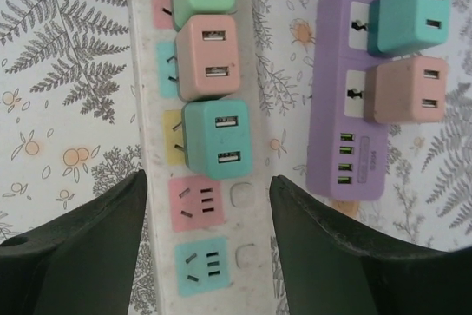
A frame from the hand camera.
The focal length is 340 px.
If this photo were placed immediately to the left of another photo, would the purple socket strip be closer to the join than to this photo's outer edge?
Answer: yes
Does the purple socket strip fall inside the left half of the frame?
Answer: no
If the photo were flipped upside down, which of the pink plug @ (x=405, y=88) or the purple socket strip would end up nearer the bottom edge?
Answer: the pink plug
If this photo were rotated 180 degrees, which would then sit nearer the top edge, the purple socket strip or the pink plug @ (x=405, y=88)?
Answer: the purple socket strip
Which side of the pink plug @ (x=405, y=88) would you tap to send it toward the middle of the picture, right or left?
Answer: right
Between the pink plug @ (x=405, y=88) and the teal block-shaped plastic plug @ (x=216, y=126), which has the smaller pixel column number, counting from the image's left edge: the pink plug @ (x=405, y=88) or the teal block-shaped plastic plug @ (x=216, y=126)?
Answer: the teal block-shaped plastic plug
